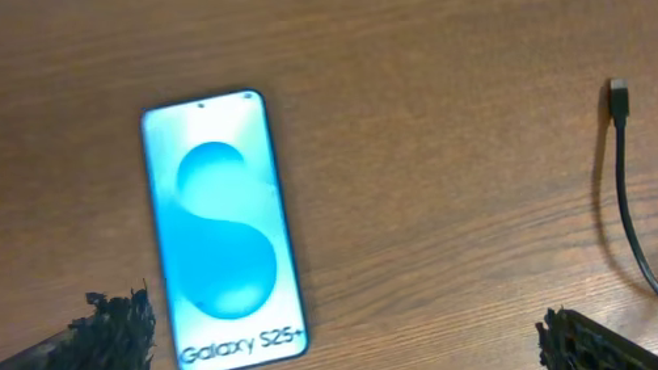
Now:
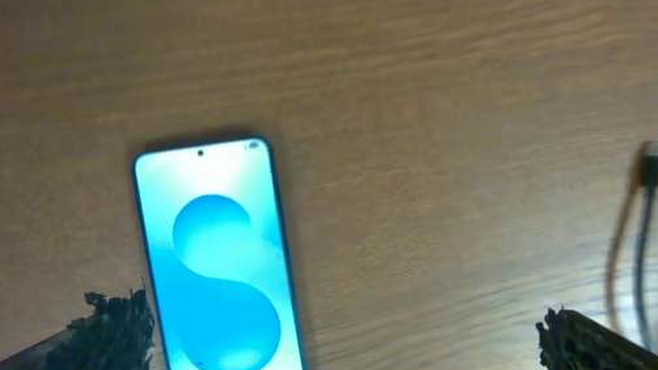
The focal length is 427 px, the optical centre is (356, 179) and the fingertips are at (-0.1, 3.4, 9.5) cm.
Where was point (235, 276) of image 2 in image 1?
[233, 216]
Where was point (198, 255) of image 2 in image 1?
[199, 198]
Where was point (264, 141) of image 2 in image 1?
[257, 92]
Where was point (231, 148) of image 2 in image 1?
[228, 100]
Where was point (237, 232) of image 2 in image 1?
[235, 175]
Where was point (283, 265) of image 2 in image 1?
[278, 204]
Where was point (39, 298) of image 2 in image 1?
[52, 251]
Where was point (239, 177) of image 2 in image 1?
[235, 125]
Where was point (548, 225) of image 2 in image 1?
[528, 159]
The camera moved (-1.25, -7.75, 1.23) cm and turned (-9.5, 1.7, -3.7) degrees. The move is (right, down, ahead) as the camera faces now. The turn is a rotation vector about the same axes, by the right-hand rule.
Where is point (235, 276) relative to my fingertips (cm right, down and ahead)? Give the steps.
In image 1: (233, 216)
Lens distortion: small
Without the rotation = (233, 216) rotated by (9.5, -1.7, 3.7) degrees = (219, 137)
Shift in y = 137 - 276 = -139 px
Pixels from centre = 137 - 179 = -42 px
Depth = (focal length * move down - pixels from centre * move ahead) / shift = (427 * (-7.75) - (-42) * 1.23) / (-139) = (-3309.25 - (-51.66)) / (-139) = -3257.59 / (-139) = 23.4 cm
Right of the camera = (x - centre x) * depth / focal length = (235 - 356) * 23.4 / 427 = -6.6 cm
Down from the camera = (y - centre y) * depth / focal length = (276 - 179) * 23.4 / 427 = 5.3 cm
From the fingertips = (right, down, depth) - fingertips = (-6.6, 5.3, 23.4) - (-0.1, 3.4, 9.5) = (-6.5, 1.9, 13.9) cm
If I closed now, would that point be between the fingertips? no
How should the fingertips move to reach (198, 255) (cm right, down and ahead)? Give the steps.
In image 1: (199, 198)
Lens distortion: small
Without the rotation = (199, 198) rotated by (9.5, -1.7, 3.7) degrees = (184, 116)
Shift in y = 116 - 255 = -139 px
Pixels from centre = 116 - 179 = -63 px
Depth = (focal length * move down - pixels from centre * move ahead) / shift = (427 * (-7.75) - (-63) * 1.23) / (-139) = (-3309.25 - (-77.49)) / (-139) = -3231.76 / (-139) = 23.3 cm
Right of the camera = (x - centre x) * depth / focal length = (198 - 356) * 23.3 / 427 = -8.6 cm
Down from the camera = (y - centre y) * depth / focal length = (255 - 179) * 23.3 / 427 = 4.1 cm
From the fingertips = (right, down, depth) - fingertips = (-8.6, 4.1, 23.3) - (-0.1, 3.4, 9.5) = (-8.5, 0.7, 13.8) cm
If I closed now, would that point be between the fingertips? no
